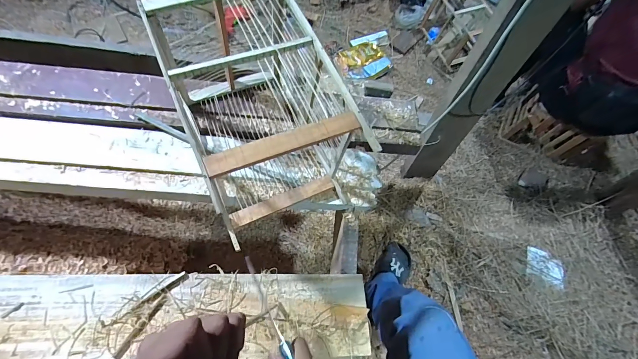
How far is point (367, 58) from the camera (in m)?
1.60
